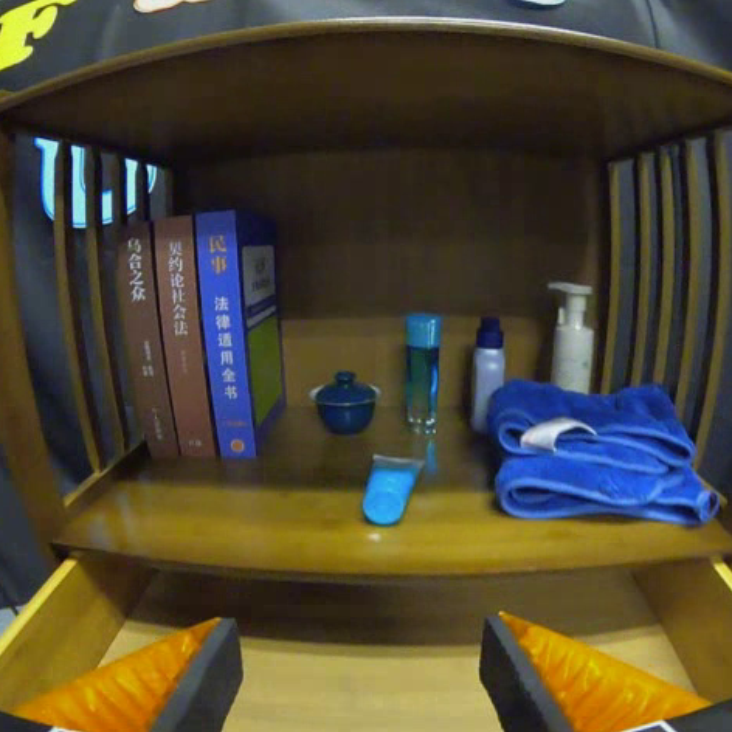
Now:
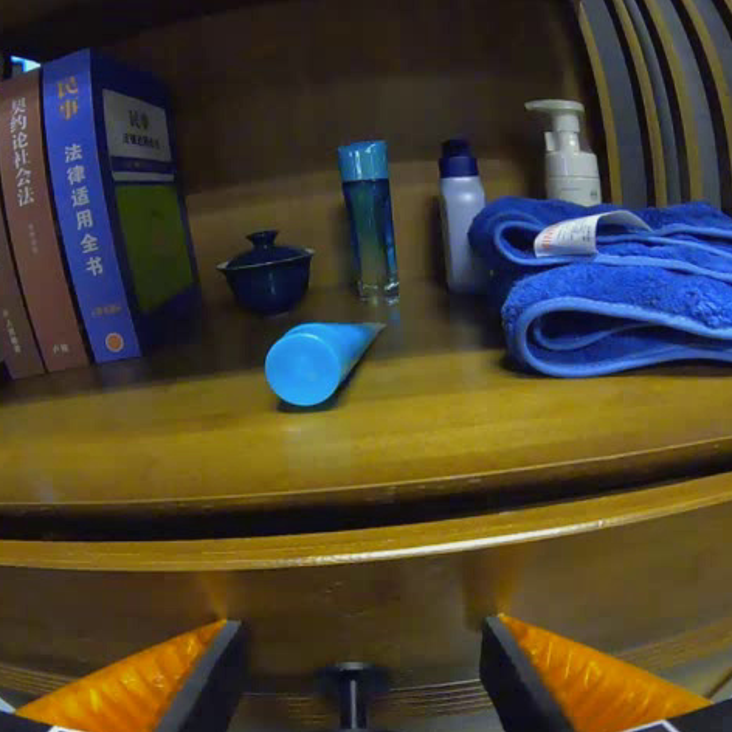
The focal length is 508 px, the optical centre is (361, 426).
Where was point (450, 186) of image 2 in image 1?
[481, 356]
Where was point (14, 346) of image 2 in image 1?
[157, 434]
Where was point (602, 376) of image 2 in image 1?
[548, 519]
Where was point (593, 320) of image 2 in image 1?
[546, 490]
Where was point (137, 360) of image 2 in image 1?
[252, 460]
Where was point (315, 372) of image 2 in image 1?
[389, 506]
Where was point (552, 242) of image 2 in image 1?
[531, 441]
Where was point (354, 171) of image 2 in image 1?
[415, 338]
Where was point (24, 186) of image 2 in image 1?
[179, 320]
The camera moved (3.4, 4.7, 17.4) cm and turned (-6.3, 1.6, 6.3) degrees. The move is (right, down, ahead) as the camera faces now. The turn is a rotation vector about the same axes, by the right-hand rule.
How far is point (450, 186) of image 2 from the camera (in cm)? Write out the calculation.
Same point in image 1: (481, 356)
Lens distortion: too large to triangulate
Depth by eye ≈ 32.4 cm
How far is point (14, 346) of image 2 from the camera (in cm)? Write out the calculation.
Same point in image 1: (157, 434)
Lens distortion: too large to triangulate
Depth by eye ≈ 31.1 cm
